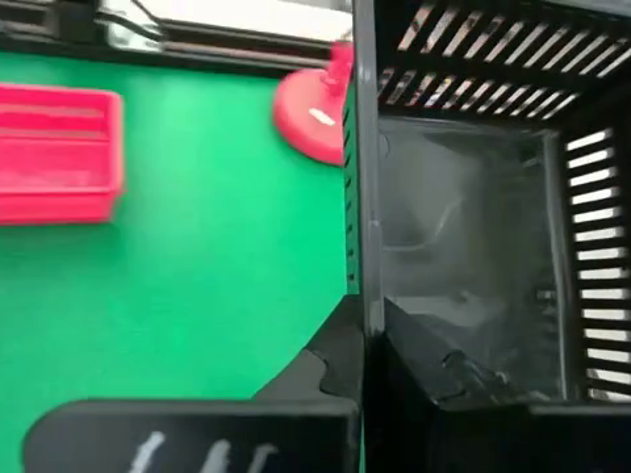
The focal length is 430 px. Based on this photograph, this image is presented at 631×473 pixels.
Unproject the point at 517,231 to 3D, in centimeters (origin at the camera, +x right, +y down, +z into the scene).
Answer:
(8.8, -0.2, 18.5)

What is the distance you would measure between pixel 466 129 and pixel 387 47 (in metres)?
0.062

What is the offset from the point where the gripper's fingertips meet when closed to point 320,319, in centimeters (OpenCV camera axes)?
(-0.8, 5.7, 27.6)

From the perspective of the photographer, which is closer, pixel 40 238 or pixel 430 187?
pixel 430 187

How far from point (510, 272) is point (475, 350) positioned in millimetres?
37

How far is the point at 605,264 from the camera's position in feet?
0.565

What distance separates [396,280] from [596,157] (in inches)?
3.99

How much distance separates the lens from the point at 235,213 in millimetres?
421

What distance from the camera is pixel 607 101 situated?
0.562ft

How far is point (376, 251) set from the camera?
0.092m

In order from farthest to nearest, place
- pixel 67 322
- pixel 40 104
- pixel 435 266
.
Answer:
pixel 40 104 → pixel 67 322 → pixel 435 266

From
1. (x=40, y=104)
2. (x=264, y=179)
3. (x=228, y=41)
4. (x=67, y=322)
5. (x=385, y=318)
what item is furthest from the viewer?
(x=228, y=41)

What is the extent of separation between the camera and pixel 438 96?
17.3 cm

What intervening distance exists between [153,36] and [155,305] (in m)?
0.330

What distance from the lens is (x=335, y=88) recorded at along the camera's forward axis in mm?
506

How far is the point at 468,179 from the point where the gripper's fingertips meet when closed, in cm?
10.3

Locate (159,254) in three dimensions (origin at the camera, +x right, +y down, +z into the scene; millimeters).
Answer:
(-137, 16, 376)

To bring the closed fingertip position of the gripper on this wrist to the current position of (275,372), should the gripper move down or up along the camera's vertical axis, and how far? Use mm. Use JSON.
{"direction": "down", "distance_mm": 93}

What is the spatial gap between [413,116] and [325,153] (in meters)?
0.302

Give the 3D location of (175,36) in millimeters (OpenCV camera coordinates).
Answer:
(-169, -242, 514)

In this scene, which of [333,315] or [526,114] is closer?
[333,315]

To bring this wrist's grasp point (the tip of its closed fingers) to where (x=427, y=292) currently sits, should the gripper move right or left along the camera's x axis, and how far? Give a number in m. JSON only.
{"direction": "right", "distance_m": 0.033}

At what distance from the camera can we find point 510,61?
0.509ft

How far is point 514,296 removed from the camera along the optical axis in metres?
0.179

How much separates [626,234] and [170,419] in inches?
7.41

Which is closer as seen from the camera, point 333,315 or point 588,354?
point 333,315

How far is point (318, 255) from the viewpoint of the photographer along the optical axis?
422 millimetres
